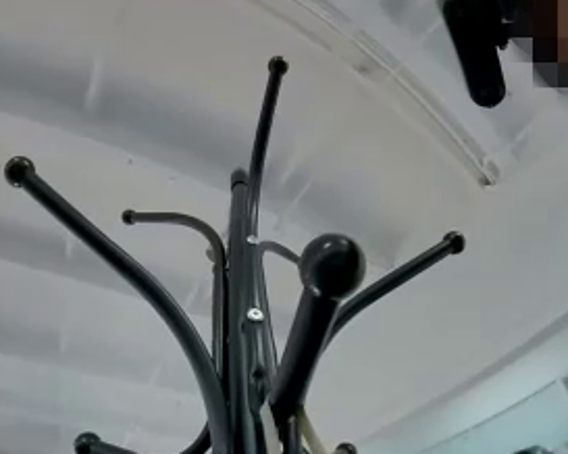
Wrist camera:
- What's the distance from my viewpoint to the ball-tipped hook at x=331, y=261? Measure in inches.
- 3.9 in
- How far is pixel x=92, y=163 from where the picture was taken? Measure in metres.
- 2.267 m
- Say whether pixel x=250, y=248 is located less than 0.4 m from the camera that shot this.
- yes
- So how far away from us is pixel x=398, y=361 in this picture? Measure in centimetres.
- 249.6 cm
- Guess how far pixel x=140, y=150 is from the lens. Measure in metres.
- 2.245 m
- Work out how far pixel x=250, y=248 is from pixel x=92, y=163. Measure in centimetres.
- 248.1 cm
